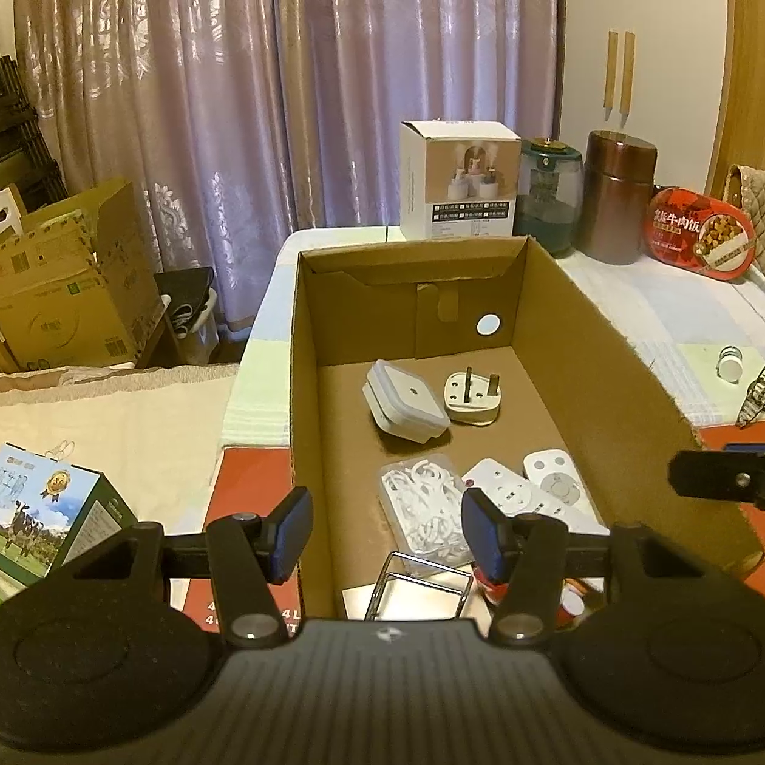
1. If this image had been mistakenly mirrored left-to-right, on which side of the white square night light at (407,401) would the teal jar at (546,195) appear, right or left?
Left.
2. Suppose the gripper picks items starting from the bottom of the frame and working up. Which of the brown canister at (616,195) or the small white remote at (552,480) does it pick first?
The small white remote.
3. If you read the image row by row starting at the bottom edge, which of the brown canister at (616,195) or the white plug at (470,398) comes up first?
The white plug.
4. Which direction should the teal jar at (546,195) be pushed, away from the camera or toward the camera, so it ends up the same distance from the lens as the white square night light at (407,401)?
Toward the camera.
5. To decrease the gap between the white square night light at (407,401) and the teal jar at (546,195) by moving only the white square night light at (407,401), do I sweep it left or right in the image?
Right.
